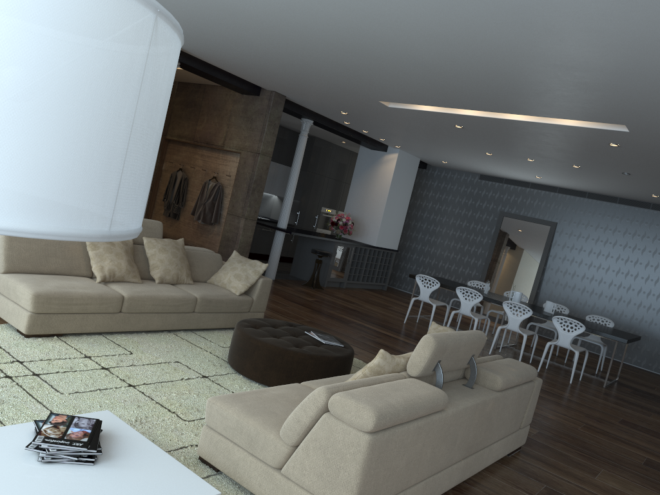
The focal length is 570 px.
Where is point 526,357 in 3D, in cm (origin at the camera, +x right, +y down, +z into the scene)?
(299, 167, 868)

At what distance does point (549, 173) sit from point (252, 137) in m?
5.20

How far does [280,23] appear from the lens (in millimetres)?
5162

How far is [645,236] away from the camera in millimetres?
10587

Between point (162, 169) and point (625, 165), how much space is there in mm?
7417

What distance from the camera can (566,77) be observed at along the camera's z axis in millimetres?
4719

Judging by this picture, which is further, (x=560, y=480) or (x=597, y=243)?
(x=597, y=243)

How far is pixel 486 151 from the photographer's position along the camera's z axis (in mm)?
9401

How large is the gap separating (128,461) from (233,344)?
217 cm

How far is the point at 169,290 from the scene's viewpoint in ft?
17.5

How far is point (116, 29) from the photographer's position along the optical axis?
0.79m

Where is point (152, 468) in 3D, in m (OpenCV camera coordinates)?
(-0.79, 0.98, 2.53)

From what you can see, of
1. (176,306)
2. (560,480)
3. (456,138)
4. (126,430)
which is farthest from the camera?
(456,138)

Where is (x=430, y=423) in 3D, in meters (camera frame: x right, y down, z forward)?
(0.51, 0.89, 2.89)

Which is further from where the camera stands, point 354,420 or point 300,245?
point 300,245

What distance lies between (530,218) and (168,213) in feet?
23.6

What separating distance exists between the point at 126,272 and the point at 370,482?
3.41m

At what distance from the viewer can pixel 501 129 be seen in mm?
7399

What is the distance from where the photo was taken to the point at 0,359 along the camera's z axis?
12.2ft

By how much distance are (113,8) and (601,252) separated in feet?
38.2

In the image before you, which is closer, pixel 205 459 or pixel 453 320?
pixel 205 459

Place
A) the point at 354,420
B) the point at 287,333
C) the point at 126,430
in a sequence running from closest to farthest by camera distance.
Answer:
the point at 354,420, the point at 126,430, the point at 287,333

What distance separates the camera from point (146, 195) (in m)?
1.01
